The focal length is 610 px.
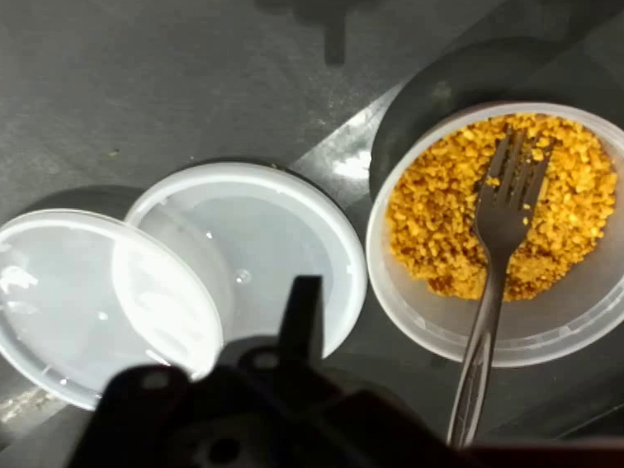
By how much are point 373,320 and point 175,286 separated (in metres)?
0.10

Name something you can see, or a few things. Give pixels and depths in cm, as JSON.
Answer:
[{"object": "fork", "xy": [502, 226], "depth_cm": 25.4}, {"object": "tub", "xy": [585, 317], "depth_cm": 25.3}]

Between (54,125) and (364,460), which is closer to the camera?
(364,460)

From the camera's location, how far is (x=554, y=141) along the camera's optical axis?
242 mm

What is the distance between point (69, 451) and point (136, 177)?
19.0 centimetres

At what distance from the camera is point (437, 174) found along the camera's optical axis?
0.25m

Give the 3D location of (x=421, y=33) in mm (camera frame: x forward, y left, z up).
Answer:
(239, -44, 80)

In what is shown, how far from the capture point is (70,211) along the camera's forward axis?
279 millimetres

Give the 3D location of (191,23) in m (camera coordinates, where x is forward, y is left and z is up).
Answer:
(0.245, 0.046, 0.083)

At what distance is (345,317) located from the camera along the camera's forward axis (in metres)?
0.30

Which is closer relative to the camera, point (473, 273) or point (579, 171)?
point (579, 171)

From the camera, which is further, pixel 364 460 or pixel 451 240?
pixel 451 240

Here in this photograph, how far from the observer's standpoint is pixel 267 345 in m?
0.12

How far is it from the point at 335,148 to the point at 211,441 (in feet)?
0.57

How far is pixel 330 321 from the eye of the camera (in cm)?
30.5

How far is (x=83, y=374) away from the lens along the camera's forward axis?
332 mm

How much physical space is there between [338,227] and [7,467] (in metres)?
0.26

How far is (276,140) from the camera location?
0.873 ft
